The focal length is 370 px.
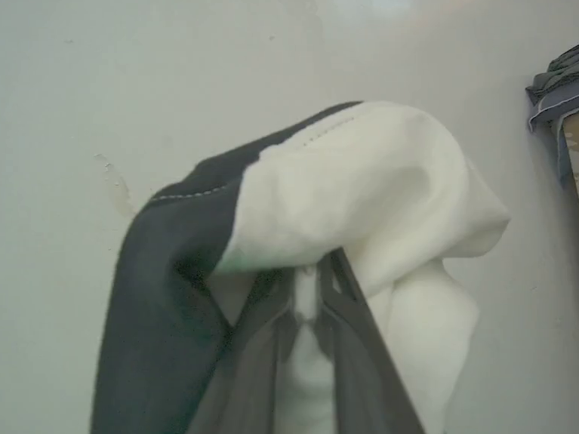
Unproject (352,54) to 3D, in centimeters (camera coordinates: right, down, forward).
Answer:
(10.6, -27.4, 60.9)

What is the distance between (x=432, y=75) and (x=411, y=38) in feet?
0.28

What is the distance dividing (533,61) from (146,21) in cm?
101.8

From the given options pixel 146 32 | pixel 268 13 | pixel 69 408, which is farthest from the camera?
pixel 268 13

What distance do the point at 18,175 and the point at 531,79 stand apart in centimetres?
112.1

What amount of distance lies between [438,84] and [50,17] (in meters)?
0.64

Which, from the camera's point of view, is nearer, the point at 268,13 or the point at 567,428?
the point at 268,13

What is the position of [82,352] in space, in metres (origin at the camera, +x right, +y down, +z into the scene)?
(-0.193, 0.127, 0.369)

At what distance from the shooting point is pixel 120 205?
1.327 feet

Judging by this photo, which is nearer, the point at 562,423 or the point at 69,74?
the point at 69,74

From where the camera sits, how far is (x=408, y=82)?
671mm

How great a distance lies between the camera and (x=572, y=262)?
886mm

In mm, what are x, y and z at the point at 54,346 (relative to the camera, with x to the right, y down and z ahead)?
(-213, 118, 358)

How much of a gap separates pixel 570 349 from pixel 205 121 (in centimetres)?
92.8

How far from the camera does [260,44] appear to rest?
52.0 cm

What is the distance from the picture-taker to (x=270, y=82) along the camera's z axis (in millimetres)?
520

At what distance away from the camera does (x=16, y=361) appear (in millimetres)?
343

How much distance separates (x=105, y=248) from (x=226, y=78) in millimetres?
254

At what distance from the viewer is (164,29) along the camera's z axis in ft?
1.49

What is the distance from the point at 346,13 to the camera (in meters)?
0.62

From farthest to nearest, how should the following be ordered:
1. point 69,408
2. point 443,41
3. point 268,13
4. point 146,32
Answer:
point 443,41, point 268,13, point 146,32, point 69,408

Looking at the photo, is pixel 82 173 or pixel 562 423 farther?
pixel 562 423

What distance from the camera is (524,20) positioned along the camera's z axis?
97.0 cm
